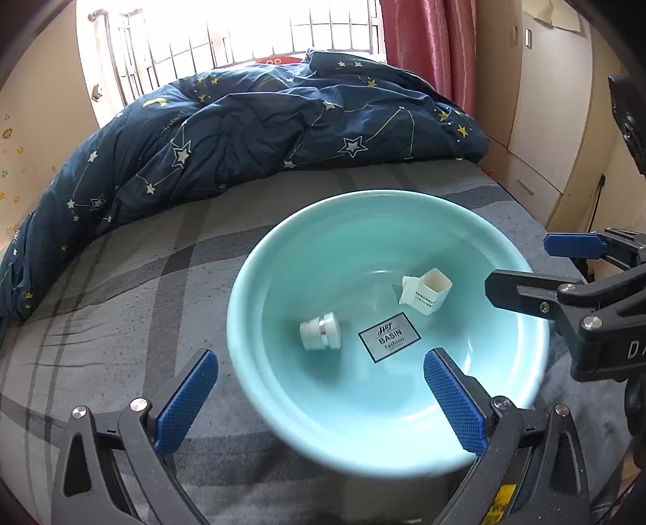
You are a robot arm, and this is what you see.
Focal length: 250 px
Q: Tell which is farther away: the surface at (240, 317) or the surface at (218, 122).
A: the surface at (218, 122)
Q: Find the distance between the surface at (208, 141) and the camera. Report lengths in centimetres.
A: 38.2 centimetres
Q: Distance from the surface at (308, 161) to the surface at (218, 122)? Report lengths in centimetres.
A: 20.2 centimetres
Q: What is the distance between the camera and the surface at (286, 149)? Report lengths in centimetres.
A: 44.1 centimetres
